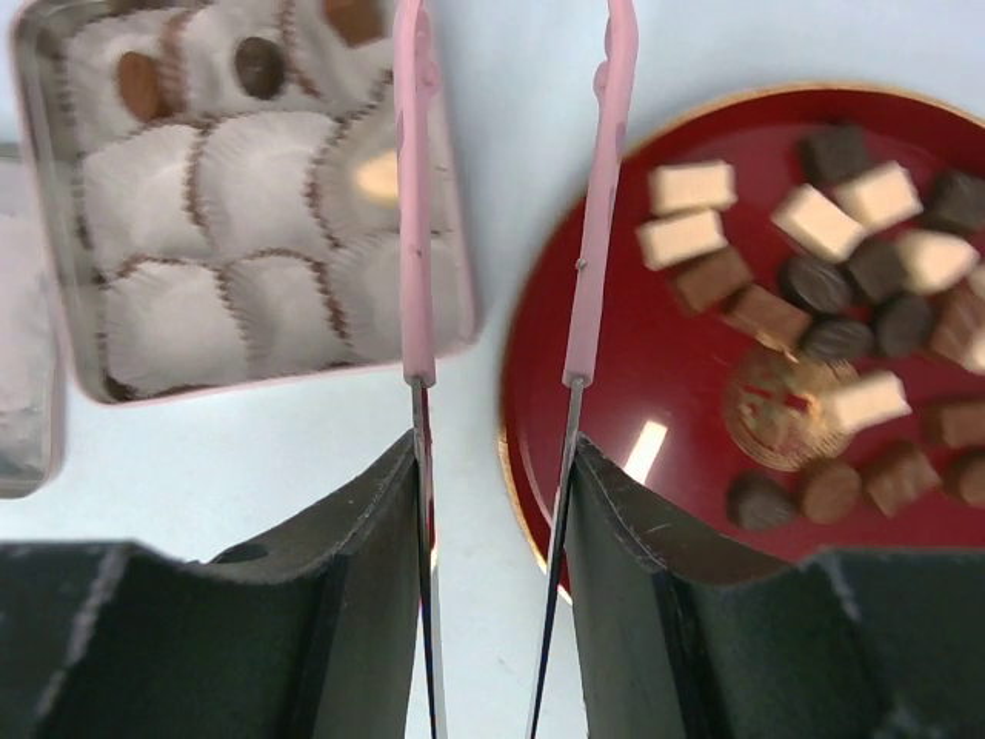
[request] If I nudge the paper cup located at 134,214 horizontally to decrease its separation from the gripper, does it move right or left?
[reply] Right
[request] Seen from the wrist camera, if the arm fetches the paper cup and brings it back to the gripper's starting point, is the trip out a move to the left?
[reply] Yes
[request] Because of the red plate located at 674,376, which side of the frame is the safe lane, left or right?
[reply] Left
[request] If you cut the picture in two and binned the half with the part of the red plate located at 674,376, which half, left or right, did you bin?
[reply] Right
